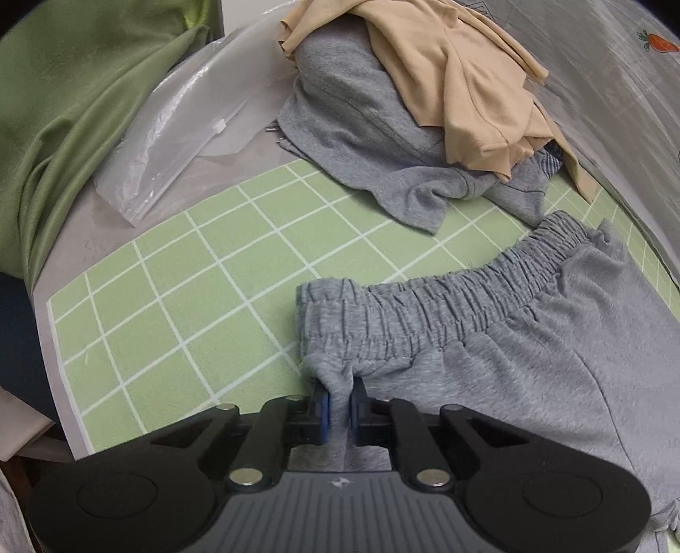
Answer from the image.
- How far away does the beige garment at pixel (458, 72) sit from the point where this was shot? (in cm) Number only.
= 20.9
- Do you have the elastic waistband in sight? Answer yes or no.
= Yes
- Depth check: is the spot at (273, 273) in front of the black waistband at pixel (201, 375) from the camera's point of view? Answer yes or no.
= Not in frame
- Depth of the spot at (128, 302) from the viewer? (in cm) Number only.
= 17.8
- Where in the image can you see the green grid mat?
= (178, 306)
